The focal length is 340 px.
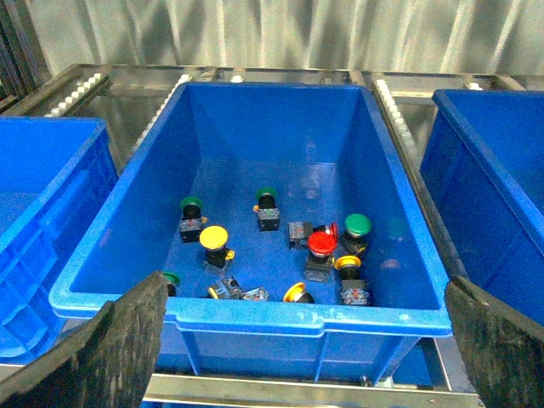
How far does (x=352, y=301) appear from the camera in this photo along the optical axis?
0.439 metres

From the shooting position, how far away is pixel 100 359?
2.83 inches

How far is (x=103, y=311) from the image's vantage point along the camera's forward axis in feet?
0.254

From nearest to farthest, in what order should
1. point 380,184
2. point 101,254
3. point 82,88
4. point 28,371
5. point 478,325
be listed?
point 28,371 → point 478,325 → point 101,254 → point 380,184 → point 82,88

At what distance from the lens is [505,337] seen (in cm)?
7.9

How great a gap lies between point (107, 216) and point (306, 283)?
28.9 cm

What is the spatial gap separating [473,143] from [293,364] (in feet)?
1.319

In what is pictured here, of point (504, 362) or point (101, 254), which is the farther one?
point (101, 254)

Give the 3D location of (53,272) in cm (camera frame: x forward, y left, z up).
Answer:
(41.8, 27.1, -7.9)

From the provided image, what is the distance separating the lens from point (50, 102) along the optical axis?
93.4cm

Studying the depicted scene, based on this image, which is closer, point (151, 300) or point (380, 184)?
point (151, 300)

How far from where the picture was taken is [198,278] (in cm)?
51.2

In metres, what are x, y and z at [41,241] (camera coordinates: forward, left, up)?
(0.396, 0.271, -0.038)

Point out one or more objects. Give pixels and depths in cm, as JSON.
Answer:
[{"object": "yellow button", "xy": [213, 237], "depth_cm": 50.7}, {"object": "red button", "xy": [322, 243], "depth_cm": 49.4}]

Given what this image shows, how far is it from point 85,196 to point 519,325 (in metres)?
0.517

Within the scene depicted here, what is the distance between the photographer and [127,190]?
0.404 m

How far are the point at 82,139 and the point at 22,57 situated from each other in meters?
0.644

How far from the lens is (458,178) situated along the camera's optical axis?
0.549m
